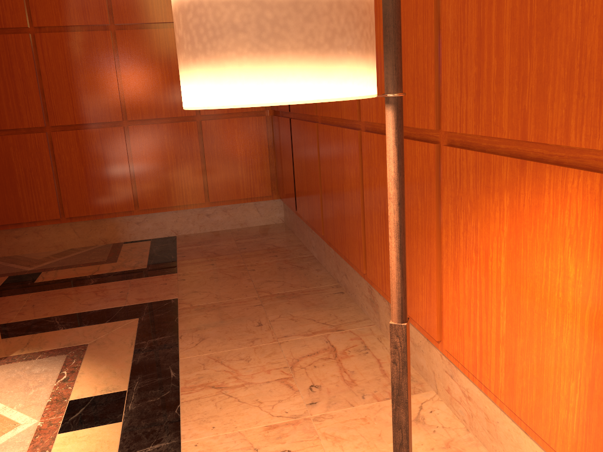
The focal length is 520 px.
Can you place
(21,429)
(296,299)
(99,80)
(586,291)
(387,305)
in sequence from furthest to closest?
(99,80), (296,299), (387,305), (21,429), (586,291)

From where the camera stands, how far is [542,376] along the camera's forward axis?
138cm

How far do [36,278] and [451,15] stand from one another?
357 centimetres

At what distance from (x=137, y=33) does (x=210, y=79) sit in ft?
13.6

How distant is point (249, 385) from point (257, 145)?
2.89 metres

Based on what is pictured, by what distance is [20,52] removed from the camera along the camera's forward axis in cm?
424

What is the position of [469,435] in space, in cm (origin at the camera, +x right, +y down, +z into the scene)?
(61, 83, 189)

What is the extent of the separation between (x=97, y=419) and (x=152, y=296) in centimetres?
132

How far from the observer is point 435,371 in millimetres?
2146

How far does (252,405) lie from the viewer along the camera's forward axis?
7.06 ft

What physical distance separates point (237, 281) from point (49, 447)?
5.70 feet

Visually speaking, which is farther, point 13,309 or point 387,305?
point 13,309

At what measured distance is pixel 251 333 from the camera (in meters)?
2.80

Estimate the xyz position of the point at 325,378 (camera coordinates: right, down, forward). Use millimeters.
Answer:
(106, 771, 2318)

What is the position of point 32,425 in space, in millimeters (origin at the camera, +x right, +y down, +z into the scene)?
(-1089, 895, 2114)

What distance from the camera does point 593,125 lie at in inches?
44.1

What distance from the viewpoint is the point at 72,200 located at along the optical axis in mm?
4563

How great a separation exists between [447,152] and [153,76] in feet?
11.2

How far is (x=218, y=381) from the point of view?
7.71 ft

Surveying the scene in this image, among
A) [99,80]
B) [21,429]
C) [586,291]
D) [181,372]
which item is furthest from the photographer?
[99,80]

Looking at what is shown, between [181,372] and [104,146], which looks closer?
[181,372]

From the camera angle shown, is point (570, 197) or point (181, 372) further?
point (181, 372)

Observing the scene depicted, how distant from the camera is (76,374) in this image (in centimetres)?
249
